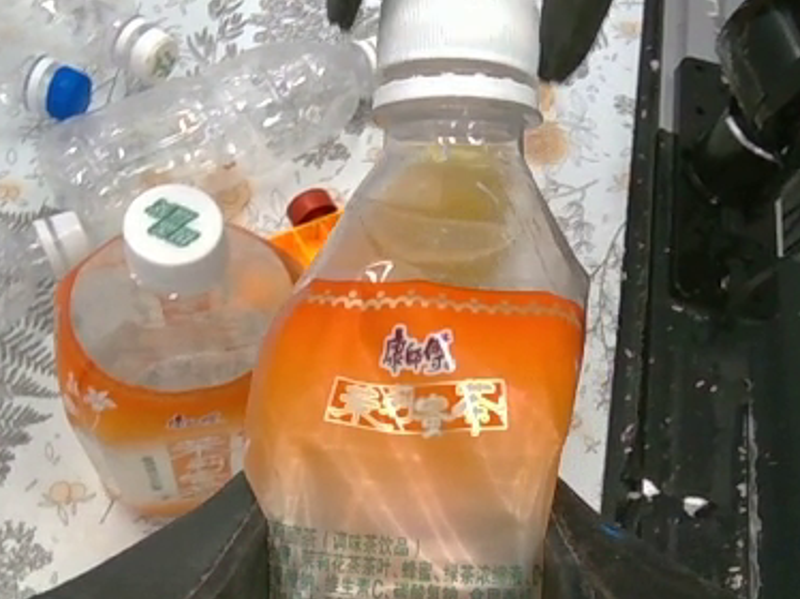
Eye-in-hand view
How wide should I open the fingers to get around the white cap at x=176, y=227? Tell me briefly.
Width-wise, the white cap at x=176, y=227 comes in at 2.8 centimetres.
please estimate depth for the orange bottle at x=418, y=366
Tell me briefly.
The orange bottle at x=418, y=366 is at a depth of 10.9 centimetres.
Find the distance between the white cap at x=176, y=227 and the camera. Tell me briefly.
The distance from the camera to the white cap at x=176, y=227 is 24.6 centimetres.
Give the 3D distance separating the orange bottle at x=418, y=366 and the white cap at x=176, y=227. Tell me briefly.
From the orange bottle at x=418, y=366 to the white cap at x=176, y=227 it is 15.9 centimetres.
